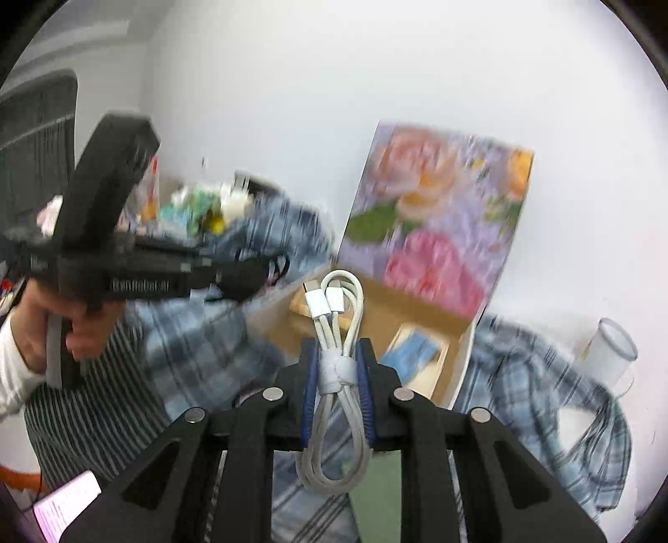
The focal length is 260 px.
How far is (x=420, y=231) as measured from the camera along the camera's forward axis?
1.328ft

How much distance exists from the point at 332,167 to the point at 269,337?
42.8 cm

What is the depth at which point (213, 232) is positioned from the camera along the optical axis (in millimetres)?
539

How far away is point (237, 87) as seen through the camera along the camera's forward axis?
2.157 ft

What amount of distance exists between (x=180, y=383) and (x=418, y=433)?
26.6cm

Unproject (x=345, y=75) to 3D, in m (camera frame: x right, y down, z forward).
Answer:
(0.027, -0.460, 0.446)

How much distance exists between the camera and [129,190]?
132 millimetres

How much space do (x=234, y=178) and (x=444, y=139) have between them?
599 millimetres

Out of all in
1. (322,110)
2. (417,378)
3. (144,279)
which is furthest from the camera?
(322,110)

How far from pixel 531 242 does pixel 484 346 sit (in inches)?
8.65

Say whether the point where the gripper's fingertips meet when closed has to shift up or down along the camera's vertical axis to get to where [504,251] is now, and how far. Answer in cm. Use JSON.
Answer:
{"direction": "up", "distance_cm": 7.9}

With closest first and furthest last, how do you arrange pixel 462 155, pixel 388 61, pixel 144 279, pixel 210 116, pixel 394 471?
1. pixel 144 279
2. pixel 394 471
3. pixel 462 155
4. pixel 388 61
5. pixel 210 116

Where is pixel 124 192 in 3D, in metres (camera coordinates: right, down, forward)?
(-0.143, -0.059, 0.124)

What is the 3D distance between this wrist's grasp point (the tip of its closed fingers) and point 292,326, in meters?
0.21

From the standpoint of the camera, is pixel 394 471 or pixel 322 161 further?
pixel 322 161

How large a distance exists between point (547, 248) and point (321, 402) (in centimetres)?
46.5

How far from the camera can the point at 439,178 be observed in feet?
1.23

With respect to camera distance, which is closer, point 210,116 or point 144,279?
point 144,279

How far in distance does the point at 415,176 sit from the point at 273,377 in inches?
14.94

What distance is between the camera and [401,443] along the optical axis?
0.220 ft

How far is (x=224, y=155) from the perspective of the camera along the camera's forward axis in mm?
826

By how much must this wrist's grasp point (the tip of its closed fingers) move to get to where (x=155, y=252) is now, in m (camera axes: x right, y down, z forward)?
(-0.142, -0.058, 0.038)

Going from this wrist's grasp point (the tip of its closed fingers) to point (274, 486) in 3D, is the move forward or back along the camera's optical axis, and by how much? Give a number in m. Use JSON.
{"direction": "forward", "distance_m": 0.032}

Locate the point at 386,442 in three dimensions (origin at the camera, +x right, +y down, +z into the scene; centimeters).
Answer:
(1.6, 5.0, 6.7)

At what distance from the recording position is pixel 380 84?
412 millimetres

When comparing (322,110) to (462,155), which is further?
(322,110)

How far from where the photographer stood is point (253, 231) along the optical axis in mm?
486
